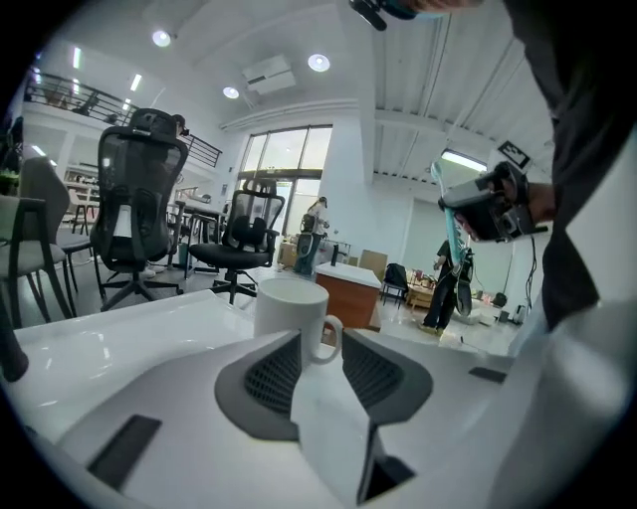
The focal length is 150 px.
From where this photo was taken, how far away is the mug located at (290,308)? Answer in meters. Just the number.
0.14
What's the camera's distance to pixel (416,287)? Answer in meters. Just the number.
2.84
Answer this for the image: pixel (281,265) closer to the camera than pixel (248,158)?
Yes
Where along the depth axis is pixel (318,171), counting from the camera? Answer in meters. Just the number.
3.89
So how far is pixel (281,265) from the mug located at (290,308)? Answer in meters. Just the number.
3.12
distance camera pixel (299,212)
Answer in meters. Just the number.
4.14
Any idea how far pixel (416,287) is from pixel (318,171)? Answer in meters. Just the number.
3.83
I'd like the distance from the camera to pixel (372,166). Answer in meters. Just the number.
2.62
